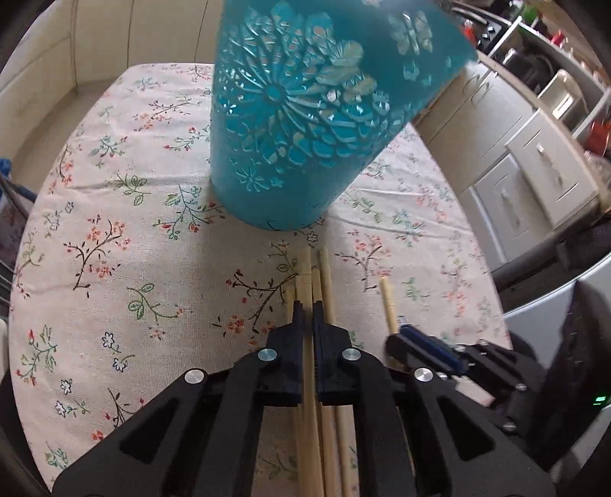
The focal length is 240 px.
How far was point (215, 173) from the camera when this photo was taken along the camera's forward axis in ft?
0.466

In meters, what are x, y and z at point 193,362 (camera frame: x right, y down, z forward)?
(-0.059, 0.061, 0.106)

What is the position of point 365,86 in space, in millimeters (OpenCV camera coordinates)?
(22, -57, 66)

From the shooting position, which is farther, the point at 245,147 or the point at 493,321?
the point at 493,321

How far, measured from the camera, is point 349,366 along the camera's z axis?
7.4 centimetres

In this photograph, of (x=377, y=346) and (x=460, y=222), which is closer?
(x=377, y=346)

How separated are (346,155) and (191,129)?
0.531 ft

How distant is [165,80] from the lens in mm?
201

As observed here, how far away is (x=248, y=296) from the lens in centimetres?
13.6

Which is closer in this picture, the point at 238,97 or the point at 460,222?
the point at 238,97

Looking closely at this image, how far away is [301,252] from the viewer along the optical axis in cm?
16.5

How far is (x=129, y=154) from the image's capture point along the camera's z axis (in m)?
0.144

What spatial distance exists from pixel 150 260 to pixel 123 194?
6.0 cm

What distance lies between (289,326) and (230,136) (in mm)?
94

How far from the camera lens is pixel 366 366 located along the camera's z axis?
0.238ft

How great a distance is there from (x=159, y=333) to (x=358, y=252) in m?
0.153

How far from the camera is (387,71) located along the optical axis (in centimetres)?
5.9

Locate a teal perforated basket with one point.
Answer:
[290, 126]
